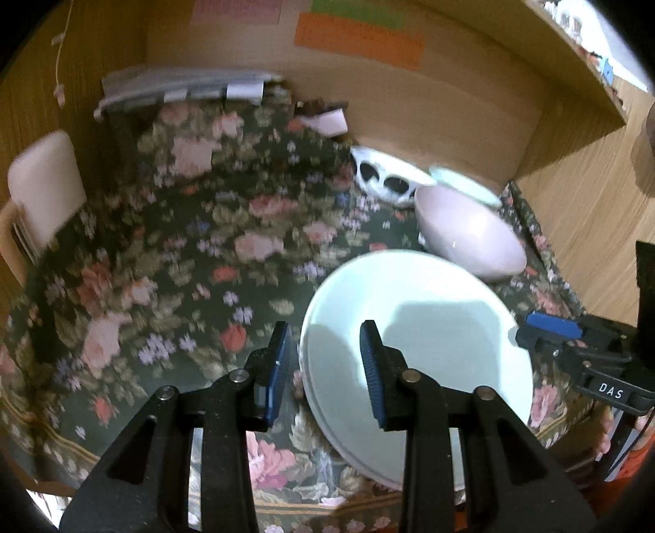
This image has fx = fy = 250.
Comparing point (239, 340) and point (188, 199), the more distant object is point (188, 199).
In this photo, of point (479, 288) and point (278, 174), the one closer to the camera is point (479, 288).
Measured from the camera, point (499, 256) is 10.6 in away.
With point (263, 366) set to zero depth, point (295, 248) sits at 6.4 in.
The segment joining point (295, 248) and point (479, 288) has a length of 6.8 in.
